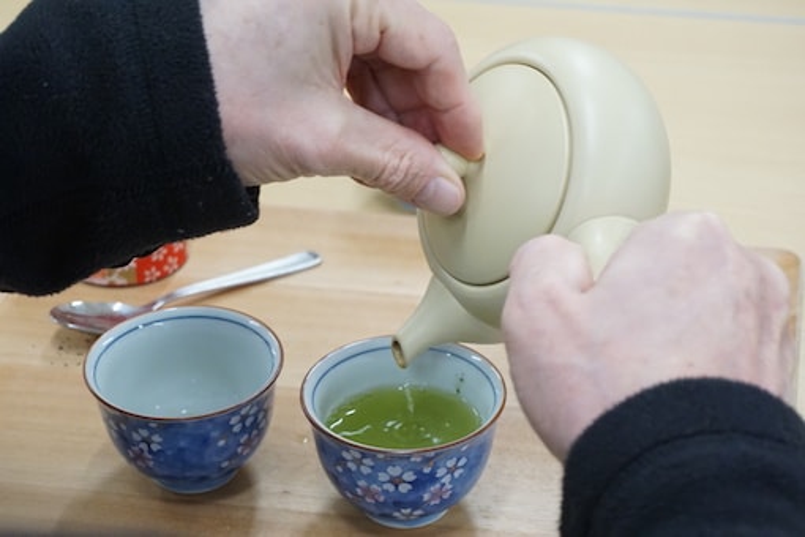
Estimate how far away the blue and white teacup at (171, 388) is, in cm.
72.8
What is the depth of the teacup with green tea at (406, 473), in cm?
68.8
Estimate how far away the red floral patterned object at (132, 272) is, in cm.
89.0
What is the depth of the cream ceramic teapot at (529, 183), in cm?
57.7
